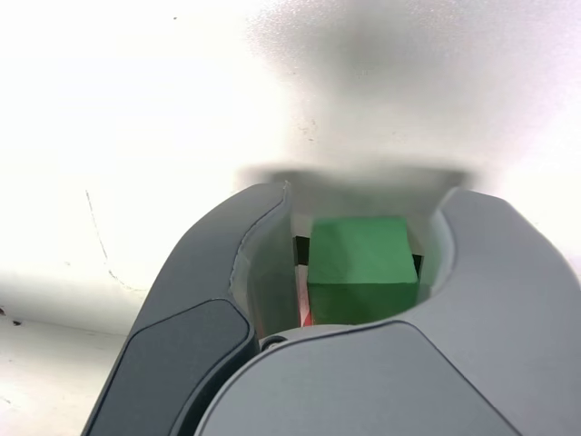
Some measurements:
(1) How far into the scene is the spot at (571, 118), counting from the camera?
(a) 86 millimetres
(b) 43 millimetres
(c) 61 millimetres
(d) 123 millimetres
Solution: (d) 123 millimetres
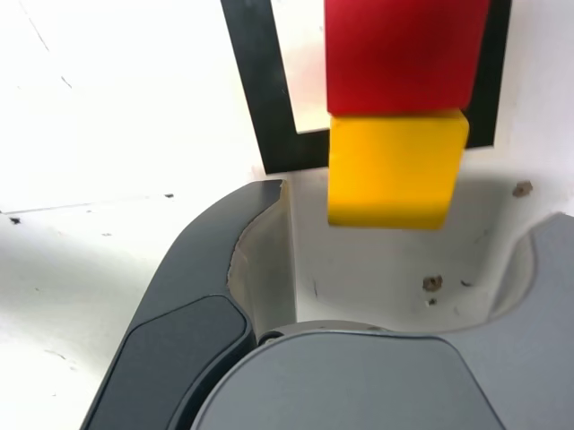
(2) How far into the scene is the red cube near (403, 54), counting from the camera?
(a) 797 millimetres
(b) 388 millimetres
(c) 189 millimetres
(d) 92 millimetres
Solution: (d) 92 millimetres
